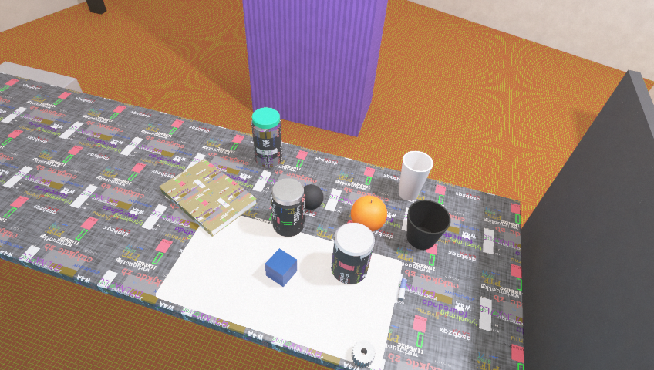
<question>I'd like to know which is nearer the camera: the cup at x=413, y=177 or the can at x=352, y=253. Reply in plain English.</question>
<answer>The can, I think.</answer>
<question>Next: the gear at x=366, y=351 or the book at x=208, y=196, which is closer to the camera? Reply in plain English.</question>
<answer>Going with the gear.</answer>
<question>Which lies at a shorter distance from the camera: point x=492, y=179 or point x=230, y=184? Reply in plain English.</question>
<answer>Point x=230, y=184, it seems.</answer>
